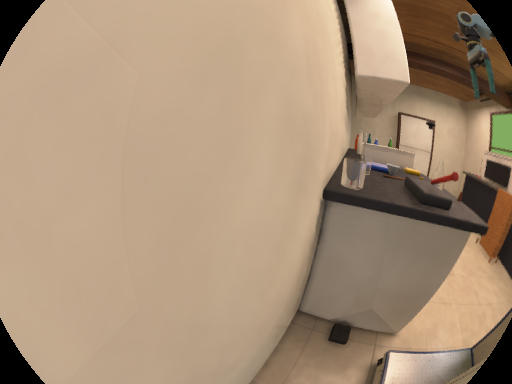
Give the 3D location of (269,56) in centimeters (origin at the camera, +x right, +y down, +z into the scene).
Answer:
(1.4, -14.4, 14.3)

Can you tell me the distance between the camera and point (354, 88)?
3653mm

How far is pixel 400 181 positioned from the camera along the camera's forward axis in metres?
0.68

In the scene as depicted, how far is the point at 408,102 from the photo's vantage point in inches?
114.10

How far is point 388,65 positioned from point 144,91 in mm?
1613

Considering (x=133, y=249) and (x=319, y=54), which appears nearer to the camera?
(x=133, y=249)

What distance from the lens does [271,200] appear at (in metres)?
0.21

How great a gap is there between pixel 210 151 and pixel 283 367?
108.0 centimetres

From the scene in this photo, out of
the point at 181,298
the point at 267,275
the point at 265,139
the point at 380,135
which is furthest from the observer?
the point at 380,135

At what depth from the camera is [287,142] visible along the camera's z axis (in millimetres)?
219

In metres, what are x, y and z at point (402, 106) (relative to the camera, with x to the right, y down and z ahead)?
(3.983, -2.324, 3.049)

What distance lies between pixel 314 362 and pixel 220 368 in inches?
32.66

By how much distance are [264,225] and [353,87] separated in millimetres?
5309

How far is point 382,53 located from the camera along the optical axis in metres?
0.77

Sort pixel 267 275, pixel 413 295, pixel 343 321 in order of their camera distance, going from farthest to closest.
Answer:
pixel 343 321 > pixel 413 295 > pixel 267 275

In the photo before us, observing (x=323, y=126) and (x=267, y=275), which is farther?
(x=323, y=126)

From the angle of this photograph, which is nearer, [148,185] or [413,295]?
[148,185]

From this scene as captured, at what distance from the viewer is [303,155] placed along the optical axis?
0.956 feet

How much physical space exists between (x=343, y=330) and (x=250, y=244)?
1.07 m

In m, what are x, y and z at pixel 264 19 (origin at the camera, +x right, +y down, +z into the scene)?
(0.009, -0.186, 0.118)

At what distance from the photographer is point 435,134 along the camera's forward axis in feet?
8.76

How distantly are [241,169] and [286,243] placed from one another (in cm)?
20.8

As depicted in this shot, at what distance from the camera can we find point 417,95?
8.698 feet
